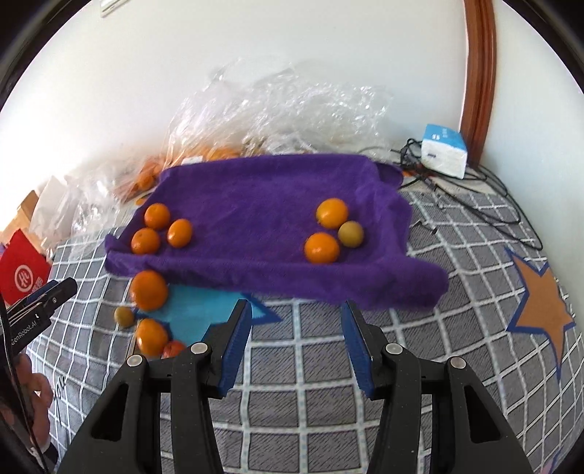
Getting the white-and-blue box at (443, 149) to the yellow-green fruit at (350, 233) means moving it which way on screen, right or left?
Left.
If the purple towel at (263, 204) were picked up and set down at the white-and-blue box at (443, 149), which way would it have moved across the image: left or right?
Right.
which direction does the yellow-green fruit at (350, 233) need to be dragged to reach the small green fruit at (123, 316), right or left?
Left.
